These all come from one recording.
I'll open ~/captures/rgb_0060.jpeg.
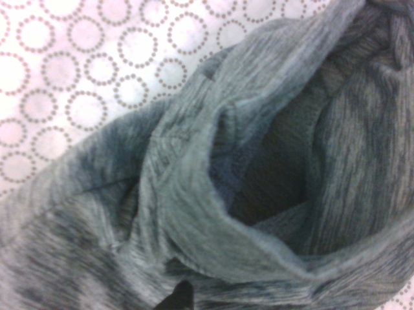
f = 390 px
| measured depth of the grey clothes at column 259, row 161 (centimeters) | 20.0 |
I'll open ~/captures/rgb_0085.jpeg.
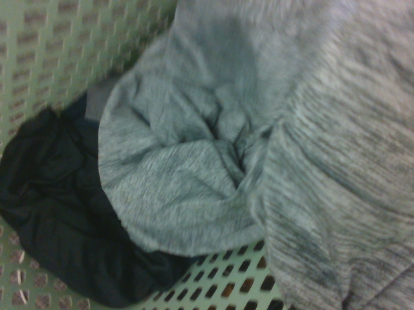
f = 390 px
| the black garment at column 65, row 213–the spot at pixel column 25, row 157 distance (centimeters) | 10.9 |
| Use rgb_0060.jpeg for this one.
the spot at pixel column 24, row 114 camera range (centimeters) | 18.6 |
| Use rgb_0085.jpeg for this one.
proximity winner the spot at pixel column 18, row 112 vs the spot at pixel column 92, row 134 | spot at pixel column 18, row 112 |
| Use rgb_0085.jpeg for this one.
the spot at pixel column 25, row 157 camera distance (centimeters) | 62.2 |
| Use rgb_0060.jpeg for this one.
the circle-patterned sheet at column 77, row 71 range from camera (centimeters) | 18.9 |
